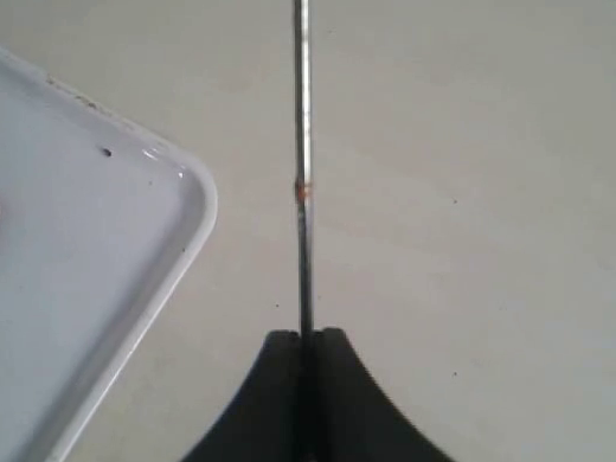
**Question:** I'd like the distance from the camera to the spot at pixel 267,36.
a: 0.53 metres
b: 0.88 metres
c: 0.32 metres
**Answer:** c

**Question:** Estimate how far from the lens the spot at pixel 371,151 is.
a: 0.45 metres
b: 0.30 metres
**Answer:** b

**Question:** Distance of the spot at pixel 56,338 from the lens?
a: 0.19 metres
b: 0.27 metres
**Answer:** b

